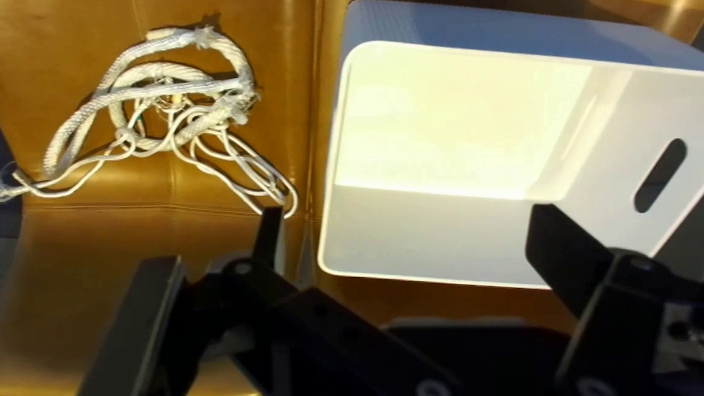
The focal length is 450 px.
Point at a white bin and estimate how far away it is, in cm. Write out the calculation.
Location: (509, 110)
Edges: (512, 285), (537, 15)
Size in the image = sqrt((537 - 512)^2 + (285 - 15)^2) = 271 px
Physical size ≈ 31.9 cm
Depth = focal length * physical size / size in the image = 450 * 31.9 / 271 = 53.0 cm
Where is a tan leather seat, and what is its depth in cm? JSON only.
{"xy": [46, 13], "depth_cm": 51.9}
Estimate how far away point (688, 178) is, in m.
0.479
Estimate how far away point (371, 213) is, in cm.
63.8
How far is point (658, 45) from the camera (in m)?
0.443
